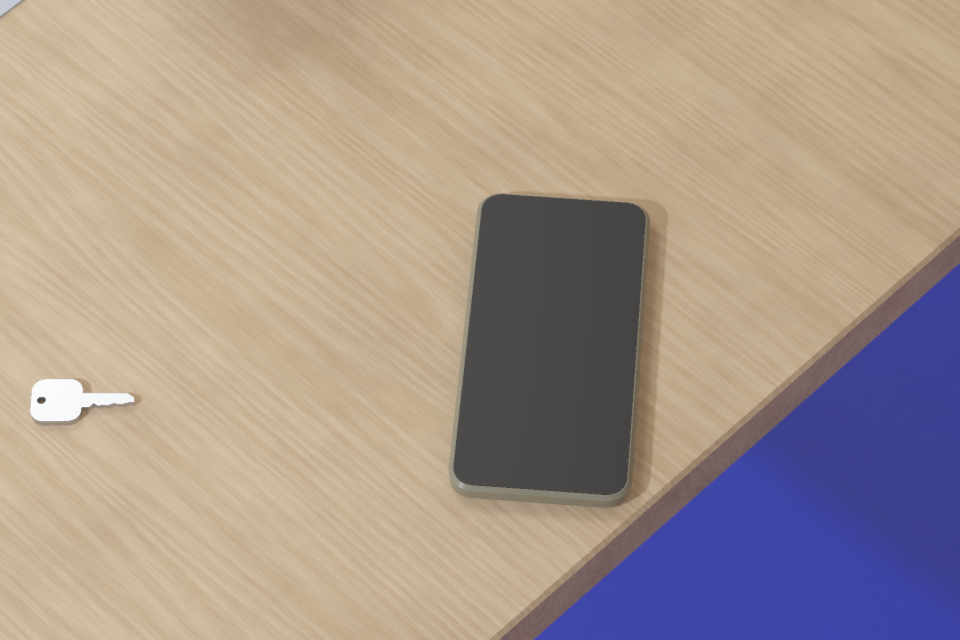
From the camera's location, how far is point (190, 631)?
4.211 ft

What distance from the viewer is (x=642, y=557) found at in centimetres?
217.8

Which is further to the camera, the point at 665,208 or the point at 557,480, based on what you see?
the point at 665,208

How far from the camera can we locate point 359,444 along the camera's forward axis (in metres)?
1.337

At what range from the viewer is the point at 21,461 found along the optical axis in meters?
1.331

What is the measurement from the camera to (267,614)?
128.8 centimetres

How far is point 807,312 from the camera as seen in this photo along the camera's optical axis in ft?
4.517

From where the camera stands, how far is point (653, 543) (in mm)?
2184

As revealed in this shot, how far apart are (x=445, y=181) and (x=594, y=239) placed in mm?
75

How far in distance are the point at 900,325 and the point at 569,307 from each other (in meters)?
0.961

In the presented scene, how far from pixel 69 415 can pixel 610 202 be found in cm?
25.2

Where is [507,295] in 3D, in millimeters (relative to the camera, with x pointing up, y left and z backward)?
(10, -12, -1372)

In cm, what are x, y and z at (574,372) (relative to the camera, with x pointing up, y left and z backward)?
(-2.2, -3.9, -134.8)

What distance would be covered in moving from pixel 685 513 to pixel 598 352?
0.857 m

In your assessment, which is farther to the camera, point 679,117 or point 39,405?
point 679,117

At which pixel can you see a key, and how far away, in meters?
(69, 402), 1.344 meters

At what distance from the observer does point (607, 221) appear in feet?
4.578
